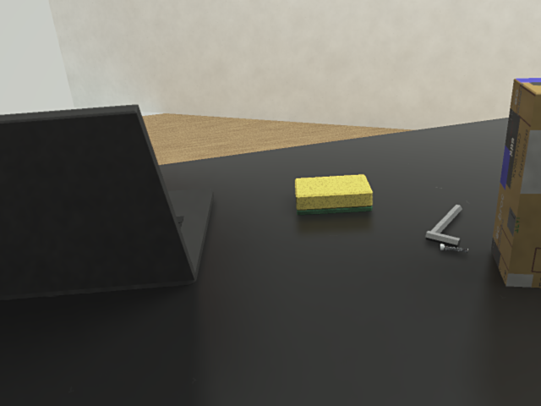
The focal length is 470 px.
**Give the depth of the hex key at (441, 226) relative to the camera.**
486 mm

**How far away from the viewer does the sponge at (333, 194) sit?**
541 mm

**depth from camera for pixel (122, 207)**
345 mm

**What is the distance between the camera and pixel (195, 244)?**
480 mm

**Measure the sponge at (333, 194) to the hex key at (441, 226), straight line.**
123 mm

